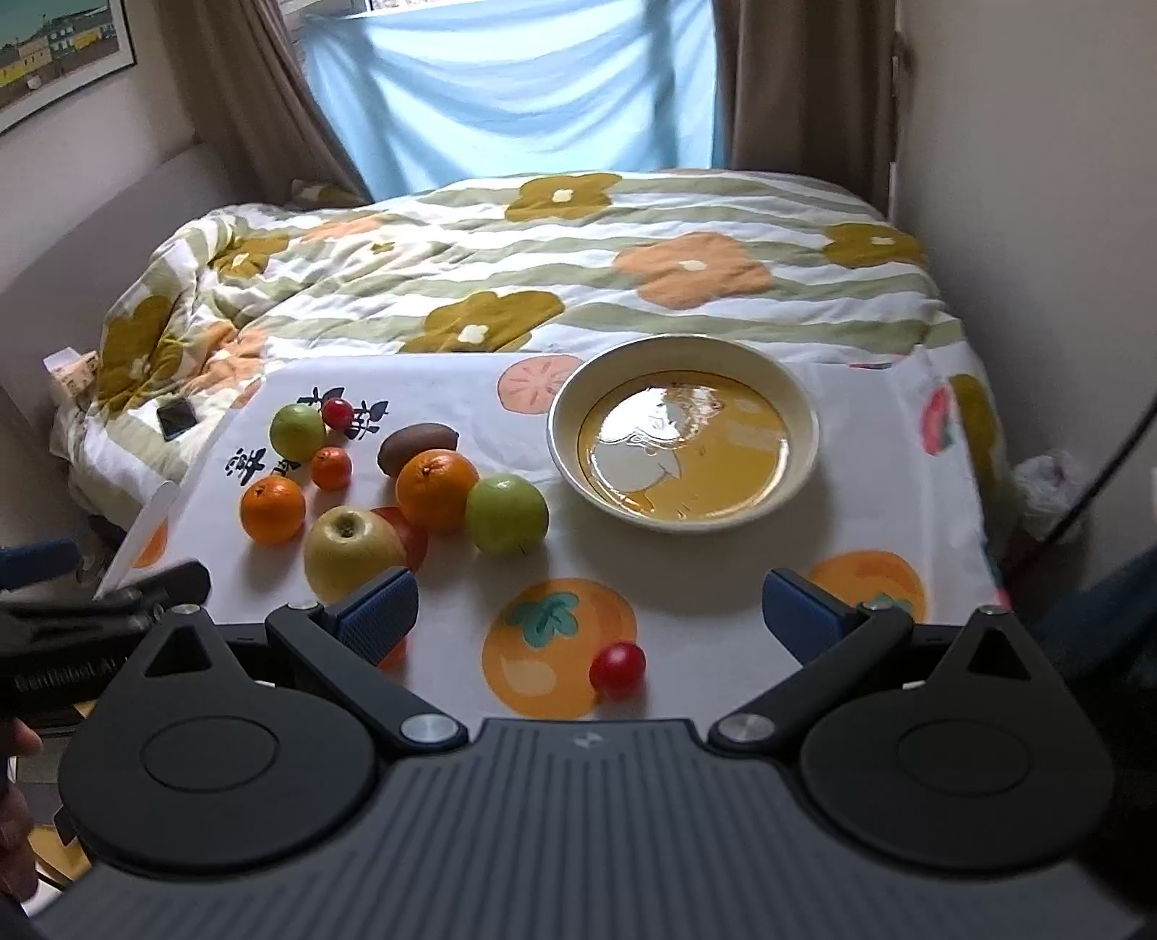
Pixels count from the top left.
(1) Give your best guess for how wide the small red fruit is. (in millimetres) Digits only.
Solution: 31
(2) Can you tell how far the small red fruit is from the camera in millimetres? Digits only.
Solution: 278
